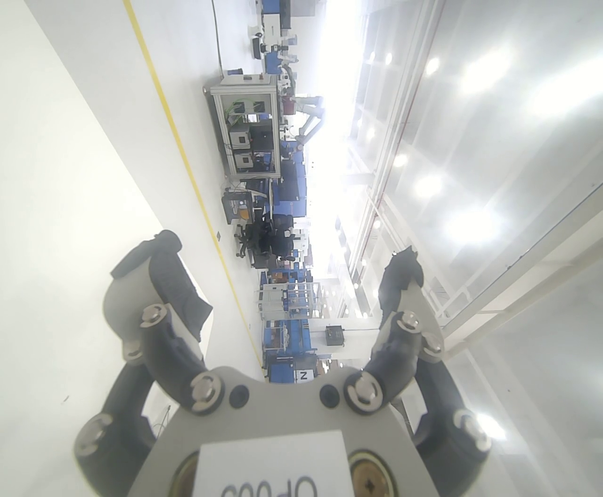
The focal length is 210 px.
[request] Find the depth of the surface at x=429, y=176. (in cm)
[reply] 445.5 cm
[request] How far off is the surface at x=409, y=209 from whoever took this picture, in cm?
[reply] 517.7 cm
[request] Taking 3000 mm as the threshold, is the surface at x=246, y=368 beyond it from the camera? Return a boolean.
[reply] True
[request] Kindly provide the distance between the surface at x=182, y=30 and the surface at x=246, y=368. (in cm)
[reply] 500.7 cm
